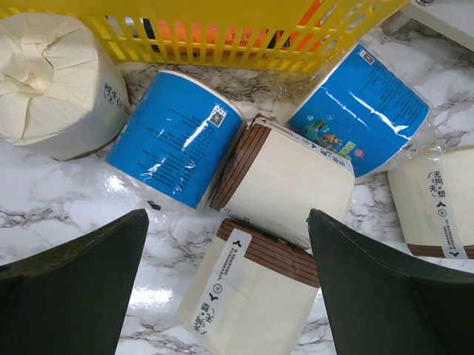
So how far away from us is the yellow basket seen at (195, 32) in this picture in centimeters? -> Roughly 27.6 centimeters from the viewpoint.
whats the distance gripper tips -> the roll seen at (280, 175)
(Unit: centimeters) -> Close to 11.1 centimeters.
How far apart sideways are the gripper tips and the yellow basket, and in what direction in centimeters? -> Looks like 3.5 centimeters left.
